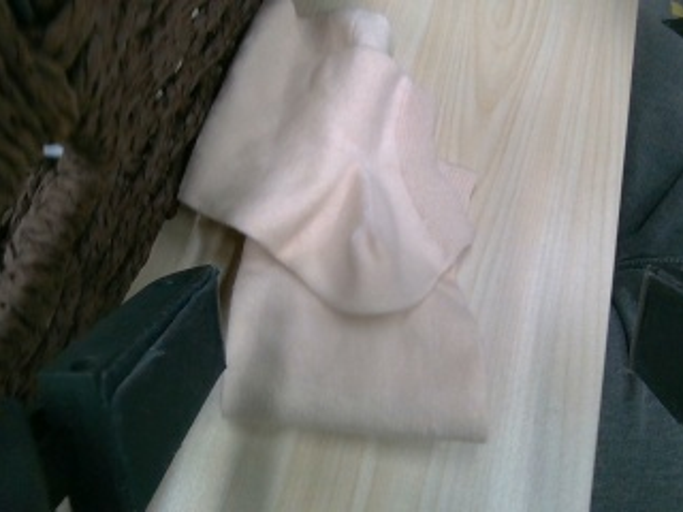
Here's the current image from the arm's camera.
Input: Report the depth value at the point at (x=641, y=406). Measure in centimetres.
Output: That's 23.9 centimetres.
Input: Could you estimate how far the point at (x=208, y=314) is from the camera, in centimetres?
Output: The depth is 8.7 centimetres.
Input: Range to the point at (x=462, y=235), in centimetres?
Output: Approximately 17.6 centimetres.
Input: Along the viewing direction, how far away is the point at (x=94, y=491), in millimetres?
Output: Approximately 64 millimetres.
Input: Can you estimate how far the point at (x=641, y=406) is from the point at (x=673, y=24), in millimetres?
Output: About 1135 millimetres, straight-line.
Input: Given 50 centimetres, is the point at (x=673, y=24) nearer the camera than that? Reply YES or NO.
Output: NO
